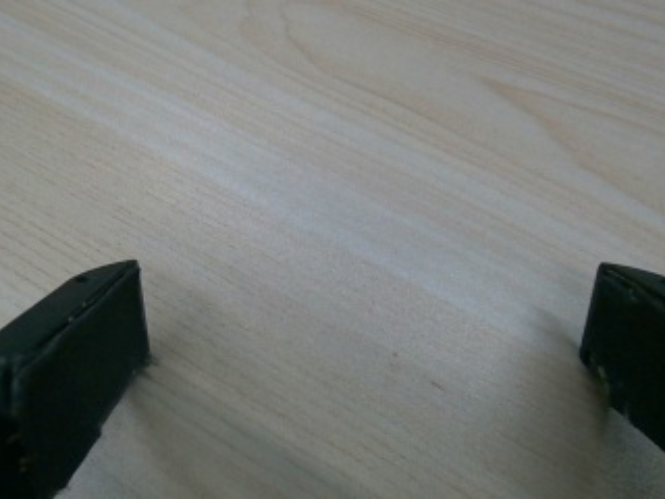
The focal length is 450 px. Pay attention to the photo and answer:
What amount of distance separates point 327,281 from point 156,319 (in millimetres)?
40

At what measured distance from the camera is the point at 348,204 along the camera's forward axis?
0.378ft

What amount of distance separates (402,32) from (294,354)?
108mm

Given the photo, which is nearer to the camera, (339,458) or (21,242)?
(339,458)

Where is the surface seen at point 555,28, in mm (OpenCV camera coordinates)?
(72, -71, 146)

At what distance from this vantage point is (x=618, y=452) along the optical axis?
0.091 meters

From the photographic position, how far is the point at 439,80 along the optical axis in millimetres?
135

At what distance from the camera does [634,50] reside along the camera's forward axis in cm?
14.2

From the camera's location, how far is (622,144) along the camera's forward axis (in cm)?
12.5

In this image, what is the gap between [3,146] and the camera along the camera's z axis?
12.2cm

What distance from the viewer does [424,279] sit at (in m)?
0.107

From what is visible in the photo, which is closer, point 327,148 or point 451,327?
point 451,327

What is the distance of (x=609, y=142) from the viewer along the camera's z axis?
0.125m

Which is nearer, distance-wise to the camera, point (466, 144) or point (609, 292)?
point (609, 292)

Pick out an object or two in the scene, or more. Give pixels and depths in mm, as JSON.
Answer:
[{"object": "table", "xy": [381, 156], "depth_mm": 122}]

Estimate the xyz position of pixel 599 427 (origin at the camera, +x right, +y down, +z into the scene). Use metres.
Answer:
(0.054, 0.036, 0.093)

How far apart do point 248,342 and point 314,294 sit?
1.8 cm

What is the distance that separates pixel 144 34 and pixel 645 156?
0.153m
